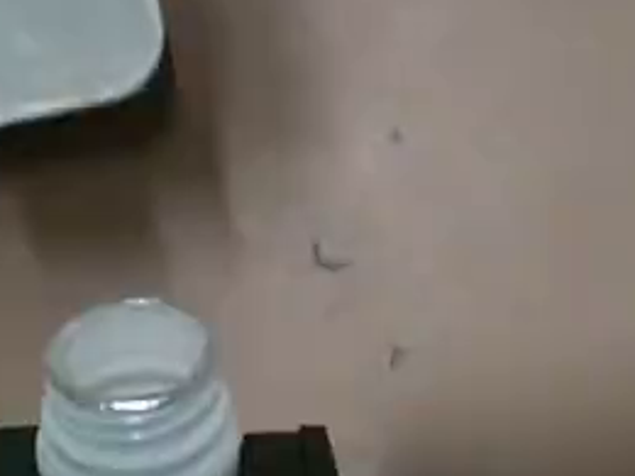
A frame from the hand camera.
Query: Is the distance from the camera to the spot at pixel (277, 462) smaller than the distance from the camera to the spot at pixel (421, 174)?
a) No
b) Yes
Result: b)
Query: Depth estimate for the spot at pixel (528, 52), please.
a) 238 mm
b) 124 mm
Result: a)
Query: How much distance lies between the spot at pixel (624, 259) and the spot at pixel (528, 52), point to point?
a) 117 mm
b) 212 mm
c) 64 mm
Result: c)
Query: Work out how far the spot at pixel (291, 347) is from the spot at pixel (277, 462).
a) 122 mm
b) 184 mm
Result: a)
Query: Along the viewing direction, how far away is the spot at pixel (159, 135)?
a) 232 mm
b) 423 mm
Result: a)
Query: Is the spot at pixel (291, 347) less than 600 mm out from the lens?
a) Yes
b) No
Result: a)
